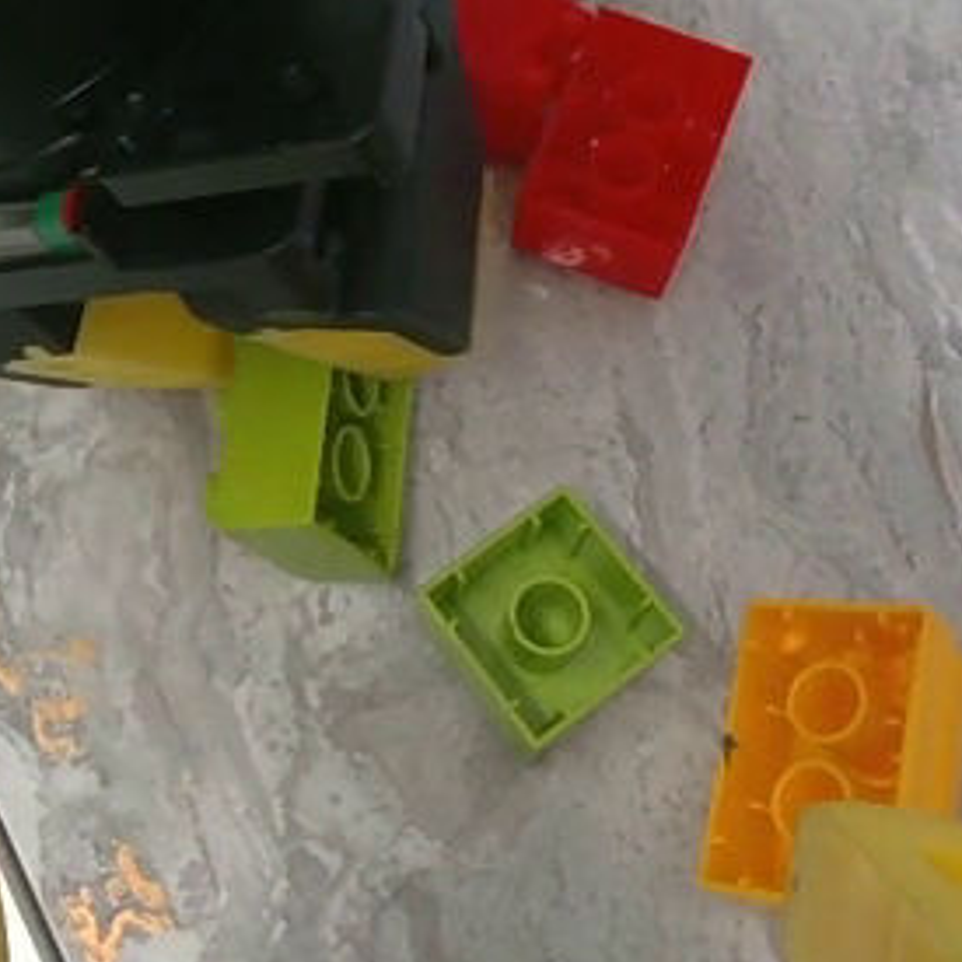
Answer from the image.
**Question:** Putting the orange brick @ (851, 694) into the spot the green brick @ (540, 613) currently occupies means moving it which way in the image, left or right?
**Answer:** left

**Question:** To put a marker next to the green brick @ (540, 613) on the side farthest from the orange brick @ (851, 694), should it go on the left or right of the green brick @ (540, 613) in the photo?
**Answer:** left

